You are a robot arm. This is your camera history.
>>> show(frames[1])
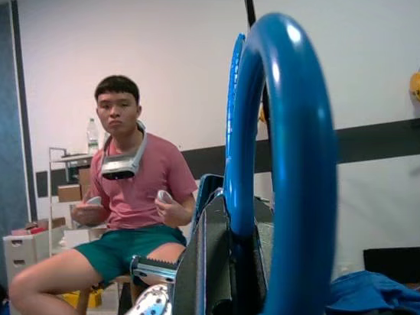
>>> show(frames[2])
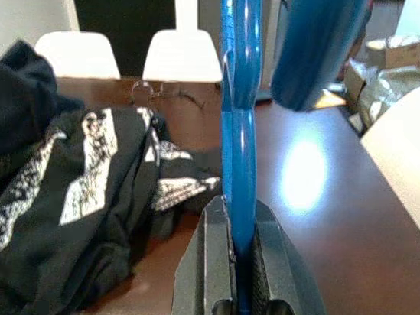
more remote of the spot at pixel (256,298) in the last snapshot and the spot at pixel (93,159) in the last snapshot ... The spot at pixel (93,159) in the last snapshot
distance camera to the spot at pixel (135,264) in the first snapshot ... 25 cm
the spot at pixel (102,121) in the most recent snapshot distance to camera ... 32 cm
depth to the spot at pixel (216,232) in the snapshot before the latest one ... 7 cm
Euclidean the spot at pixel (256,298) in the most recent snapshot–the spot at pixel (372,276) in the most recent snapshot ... 27 cm
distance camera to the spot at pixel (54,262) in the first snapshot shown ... 101 cm
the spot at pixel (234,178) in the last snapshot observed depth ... 8 cm
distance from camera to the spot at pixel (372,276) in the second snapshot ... 29 cm
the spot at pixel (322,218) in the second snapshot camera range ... 37 cm
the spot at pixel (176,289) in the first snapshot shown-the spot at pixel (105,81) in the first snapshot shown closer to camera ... The spot at pixel (176,289) in the first snapshot shown
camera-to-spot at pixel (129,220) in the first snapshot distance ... 117 cm
